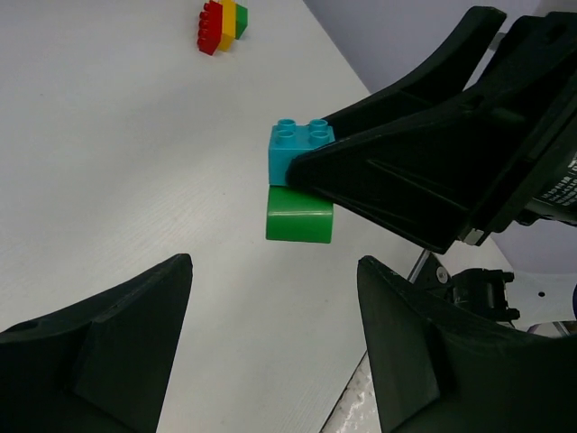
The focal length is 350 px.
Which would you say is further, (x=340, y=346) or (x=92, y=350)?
(x=340, y=346)

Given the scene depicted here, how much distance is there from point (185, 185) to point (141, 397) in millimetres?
332

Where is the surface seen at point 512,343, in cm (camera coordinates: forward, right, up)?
(5.7, 3.8, -2.0)

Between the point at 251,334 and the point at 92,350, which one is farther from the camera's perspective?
the point at 251,334

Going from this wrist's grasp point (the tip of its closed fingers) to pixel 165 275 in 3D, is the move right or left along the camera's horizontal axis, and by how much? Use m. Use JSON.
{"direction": "left", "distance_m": 0.035}

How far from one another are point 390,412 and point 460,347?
0.170 ft

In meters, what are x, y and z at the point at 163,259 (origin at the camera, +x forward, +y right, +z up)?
(0.373, -0.129, -0.039)

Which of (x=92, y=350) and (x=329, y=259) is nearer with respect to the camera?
(x=92, y=350)

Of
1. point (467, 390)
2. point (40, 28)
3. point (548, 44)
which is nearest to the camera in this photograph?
point (467, 390)

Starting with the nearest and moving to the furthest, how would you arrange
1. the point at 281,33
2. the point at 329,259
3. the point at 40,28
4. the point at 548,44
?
1. the point at 548,44
2. the point at 40,28
3. the point at 329,259
4. the point at 281,33

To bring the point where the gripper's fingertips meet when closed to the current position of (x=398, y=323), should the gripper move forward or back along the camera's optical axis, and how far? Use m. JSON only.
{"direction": "back", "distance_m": 0.055}

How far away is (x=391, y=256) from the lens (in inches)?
22.34

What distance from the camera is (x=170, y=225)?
38.7 cm

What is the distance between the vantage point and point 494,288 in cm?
44.1

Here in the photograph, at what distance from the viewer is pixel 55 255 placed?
12.64 inches

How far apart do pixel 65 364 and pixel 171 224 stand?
33.5cm

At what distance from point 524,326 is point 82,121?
54.8 cm

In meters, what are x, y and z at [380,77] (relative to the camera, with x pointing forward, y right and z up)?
(0.682, 0.187, 0.282)

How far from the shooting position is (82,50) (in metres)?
0.388

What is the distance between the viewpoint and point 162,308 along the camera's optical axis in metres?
0.115

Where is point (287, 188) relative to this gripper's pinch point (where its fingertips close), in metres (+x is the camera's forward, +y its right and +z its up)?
(0.019, 0.006, 0.033)

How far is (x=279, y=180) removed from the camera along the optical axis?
165 mm

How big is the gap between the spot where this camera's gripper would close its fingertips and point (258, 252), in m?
0.289

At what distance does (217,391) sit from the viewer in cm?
36.4

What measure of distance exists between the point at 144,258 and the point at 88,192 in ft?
0.282

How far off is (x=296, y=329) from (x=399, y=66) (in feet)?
1.689

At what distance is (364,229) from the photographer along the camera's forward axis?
55.0 centimetres
